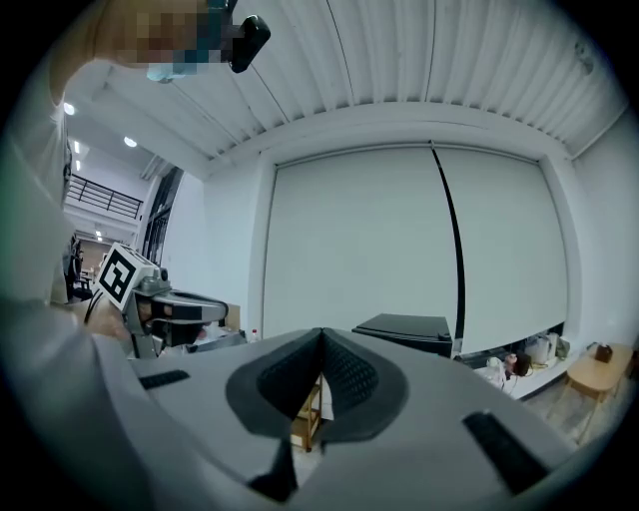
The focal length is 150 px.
The distance from the fridge at x=410, y=328 to the point at x=258, y=198 is 1.62 meters.
The fridge at x=410, y=328 has a depth from the camera of 0.56 meters.
The estimated depth of the point at x=368, y=288 from the camera is 1.17 meters.
The point at x=434, y=251 has a depth from the camera of 1.07 meters.
Between the point at x=258, y=365 and the point at x=335, y=237, the one more in the foreground is the point at x=258, y=365.
Measured from the camera, the point at x=231, y=129 is 1.34 meters away.
The point at x=231, y=129 and the point at x=368, y=288 are 2.35 meters apart.
